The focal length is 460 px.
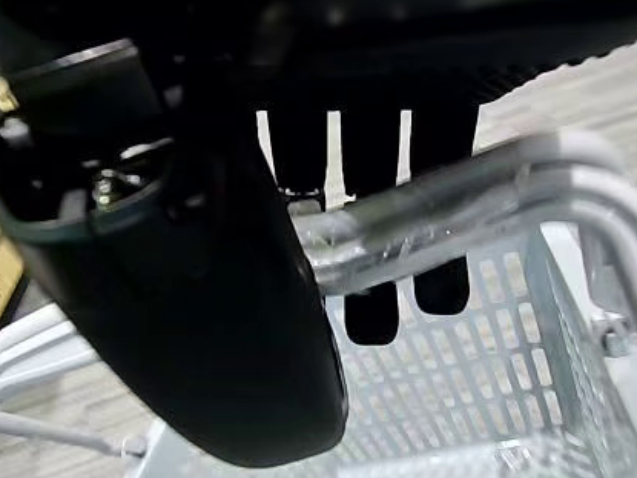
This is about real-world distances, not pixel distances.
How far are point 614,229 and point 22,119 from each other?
0.099 meters

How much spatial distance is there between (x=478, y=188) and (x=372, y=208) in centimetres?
2.1

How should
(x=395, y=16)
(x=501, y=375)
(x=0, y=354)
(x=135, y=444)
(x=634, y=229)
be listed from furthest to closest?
1. (x=501, y=375)
2. (x=135, y=444)
3. (x=0, y=354)
4. (x=634, y=229)
5. (x=395, y=16)

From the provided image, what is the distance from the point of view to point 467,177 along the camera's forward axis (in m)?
0.089

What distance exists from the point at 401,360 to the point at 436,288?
0.257m

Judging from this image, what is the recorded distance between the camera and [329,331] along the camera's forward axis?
3.37 inches

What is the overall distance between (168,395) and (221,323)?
0.018 meters

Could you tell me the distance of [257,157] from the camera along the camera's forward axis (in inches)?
2.57

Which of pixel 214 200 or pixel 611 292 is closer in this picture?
pixel 214 200

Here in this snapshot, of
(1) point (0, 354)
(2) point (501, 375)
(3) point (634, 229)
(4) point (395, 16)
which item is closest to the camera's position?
(4) point (395, 16)

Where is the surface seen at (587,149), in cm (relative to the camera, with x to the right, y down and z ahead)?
(5.3, -1.7, 8.9)

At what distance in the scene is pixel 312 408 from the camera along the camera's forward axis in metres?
0.085

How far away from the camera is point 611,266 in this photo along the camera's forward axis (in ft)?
0.299

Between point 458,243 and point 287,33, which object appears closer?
point 287,33

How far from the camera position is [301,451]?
0.304ft

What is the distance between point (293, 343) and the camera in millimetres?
75

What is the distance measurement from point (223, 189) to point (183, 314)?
0.018 metres

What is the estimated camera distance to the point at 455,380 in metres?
0.367

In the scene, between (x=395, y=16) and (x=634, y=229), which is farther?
(x=634, y=229)

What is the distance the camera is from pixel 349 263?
0.092 meters

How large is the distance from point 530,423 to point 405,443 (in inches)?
4.23

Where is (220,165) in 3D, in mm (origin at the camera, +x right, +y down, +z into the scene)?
(-12, -9, 60)

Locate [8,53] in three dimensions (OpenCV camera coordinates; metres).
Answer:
(-0.035, -0.021, 0.054)
